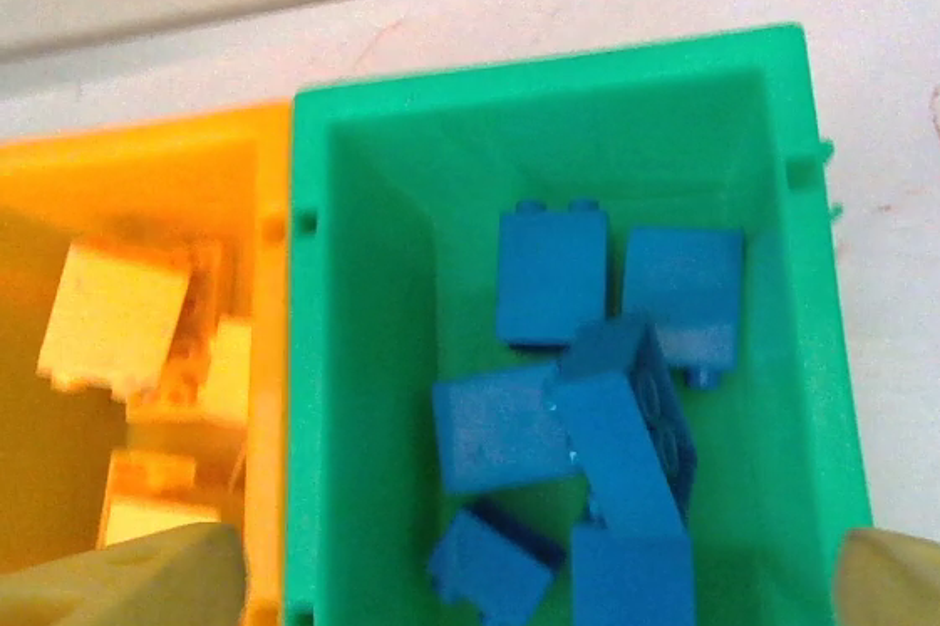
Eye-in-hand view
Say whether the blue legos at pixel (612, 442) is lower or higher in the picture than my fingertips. higher
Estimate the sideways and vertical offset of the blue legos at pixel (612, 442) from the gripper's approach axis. right 1.7 centimetres, down 2.2 centimetres
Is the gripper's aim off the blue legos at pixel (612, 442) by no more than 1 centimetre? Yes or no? no
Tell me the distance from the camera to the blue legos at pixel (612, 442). 15.3 centimetres
